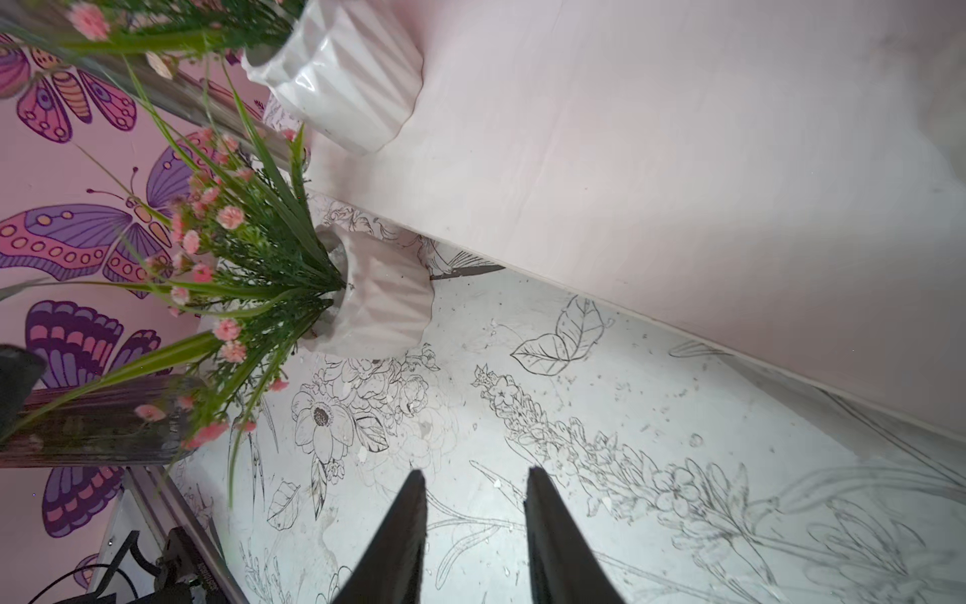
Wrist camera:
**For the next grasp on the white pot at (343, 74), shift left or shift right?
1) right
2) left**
2) left

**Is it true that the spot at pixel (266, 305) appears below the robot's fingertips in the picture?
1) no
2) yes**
1) no

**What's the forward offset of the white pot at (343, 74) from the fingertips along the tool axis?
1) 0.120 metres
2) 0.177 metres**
2) 0.177 metres

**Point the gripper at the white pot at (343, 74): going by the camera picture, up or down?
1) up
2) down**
1) up

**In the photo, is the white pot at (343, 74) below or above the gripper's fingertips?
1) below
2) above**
2) above

